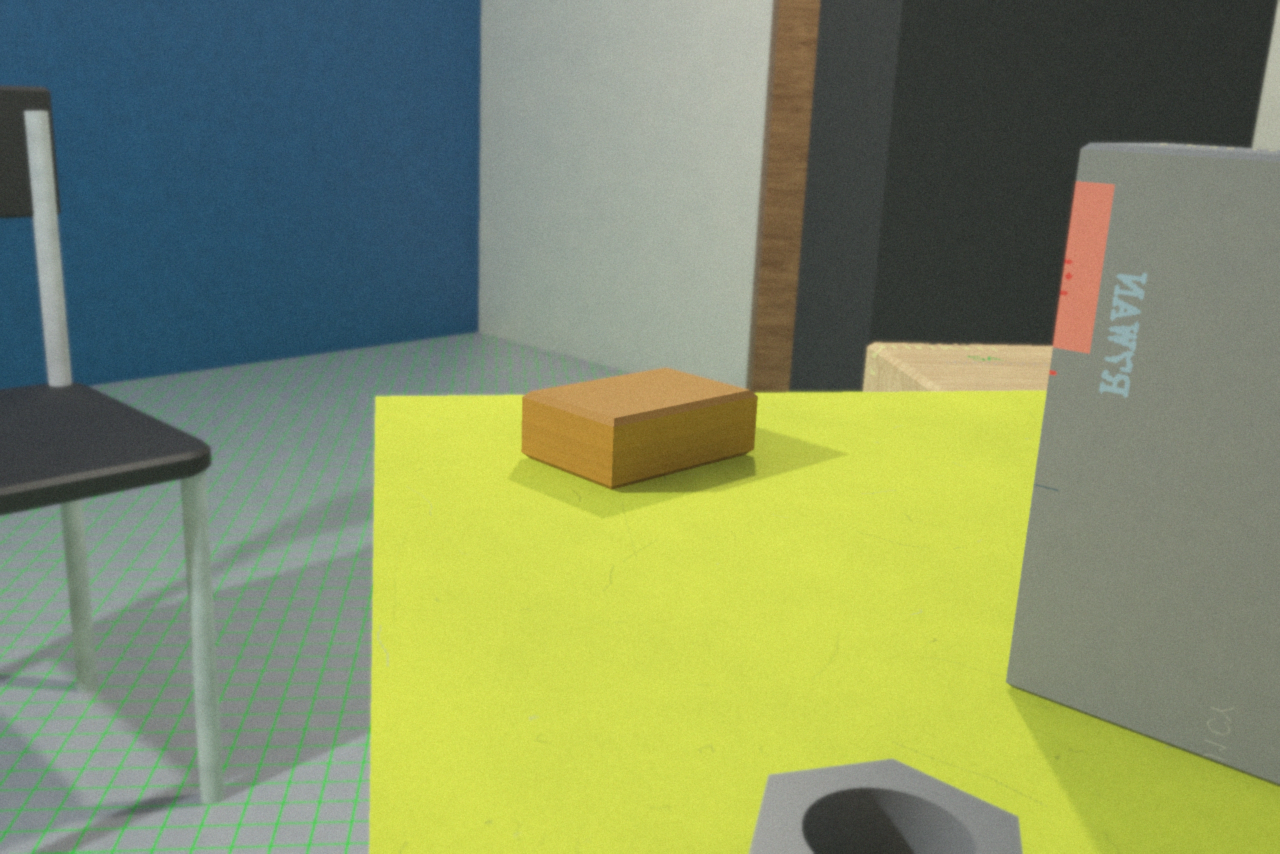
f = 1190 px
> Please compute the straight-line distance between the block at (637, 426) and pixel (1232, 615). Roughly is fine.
131 millimetres
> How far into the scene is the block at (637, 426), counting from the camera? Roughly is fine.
256 millimetres
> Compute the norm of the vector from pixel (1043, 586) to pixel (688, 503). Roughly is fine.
94 millimetres
